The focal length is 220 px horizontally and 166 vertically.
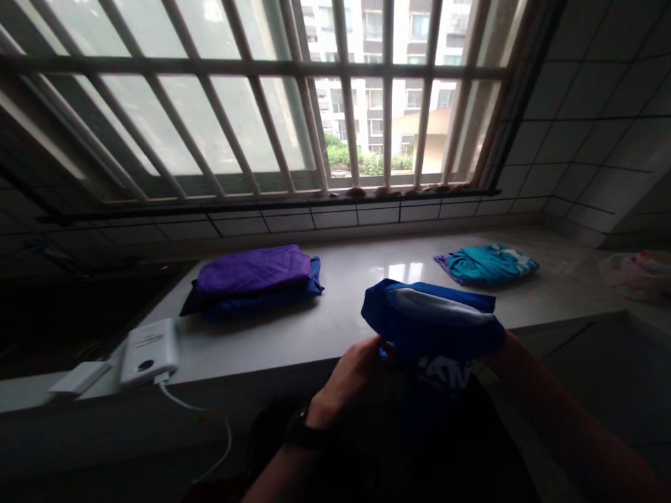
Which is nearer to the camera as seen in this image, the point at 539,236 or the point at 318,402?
the point at 318,402

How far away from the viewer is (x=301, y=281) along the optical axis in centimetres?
50.1

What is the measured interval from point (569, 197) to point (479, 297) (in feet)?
2.892

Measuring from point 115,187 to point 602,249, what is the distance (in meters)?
1.445

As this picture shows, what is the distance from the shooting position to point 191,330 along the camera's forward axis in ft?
1.641

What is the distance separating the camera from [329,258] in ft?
2.592

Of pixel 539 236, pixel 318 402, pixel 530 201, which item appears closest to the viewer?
pixel 318 402

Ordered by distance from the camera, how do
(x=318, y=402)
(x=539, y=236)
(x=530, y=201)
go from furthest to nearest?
(x=530, y=201) → (x=539, y=236) → (x=318, y=402)

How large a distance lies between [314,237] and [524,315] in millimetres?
681

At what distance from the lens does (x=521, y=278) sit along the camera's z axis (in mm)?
474

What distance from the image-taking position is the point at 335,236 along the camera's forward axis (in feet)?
2.689

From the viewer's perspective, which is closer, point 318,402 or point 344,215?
point 318,402

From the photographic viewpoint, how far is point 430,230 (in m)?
0.801

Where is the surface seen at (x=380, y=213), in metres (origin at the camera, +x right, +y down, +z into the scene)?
(0.158, -0.174, 0.759)

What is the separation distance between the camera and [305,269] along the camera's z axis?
20.33 inches

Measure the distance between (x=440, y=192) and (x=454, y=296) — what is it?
646mm

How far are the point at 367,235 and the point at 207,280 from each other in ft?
1.705

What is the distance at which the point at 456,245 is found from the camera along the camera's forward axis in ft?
2.220

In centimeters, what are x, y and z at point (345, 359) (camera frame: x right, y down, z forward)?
(1.5, 21.0, 31.8)

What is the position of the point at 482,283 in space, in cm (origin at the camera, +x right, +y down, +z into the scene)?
(35.6, 10.1, 47.5)

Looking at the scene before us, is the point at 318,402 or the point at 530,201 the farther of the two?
the point at 530,201

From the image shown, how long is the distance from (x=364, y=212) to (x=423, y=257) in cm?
28.4

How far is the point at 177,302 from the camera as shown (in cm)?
61.6
